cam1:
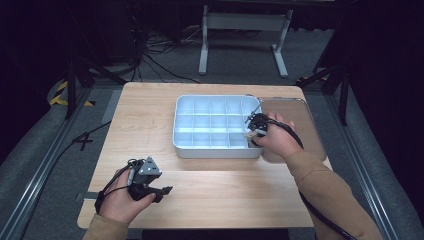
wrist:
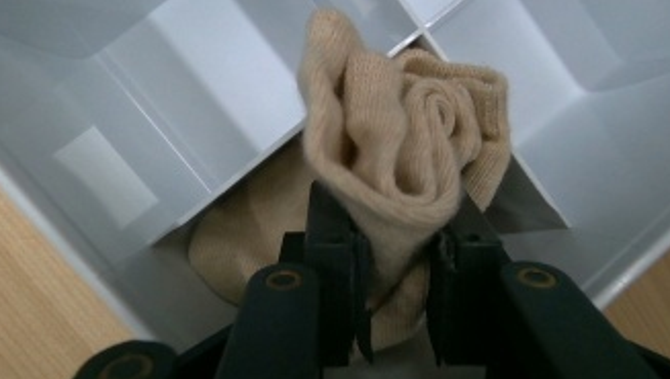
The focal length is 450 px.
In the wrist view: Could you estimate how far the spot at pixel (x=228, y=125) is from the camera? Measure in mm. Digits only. 149
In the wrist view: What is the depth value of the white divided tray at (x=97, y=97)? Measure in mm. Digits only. 132
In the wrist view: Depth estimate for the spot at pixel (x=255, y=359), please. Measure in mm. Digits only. 53
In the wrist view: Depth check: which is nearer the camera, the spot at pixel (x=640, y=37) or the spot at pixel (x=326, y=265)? spot at pixel (x=326, y=265)
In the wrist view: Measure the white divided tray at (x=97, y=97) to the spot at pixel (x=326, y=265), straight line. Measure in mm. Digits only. 99
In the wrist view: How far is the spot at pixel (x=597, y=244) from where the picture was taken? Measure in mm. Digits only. 96
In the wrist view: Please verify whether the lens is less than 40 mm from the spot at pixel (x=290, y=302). no
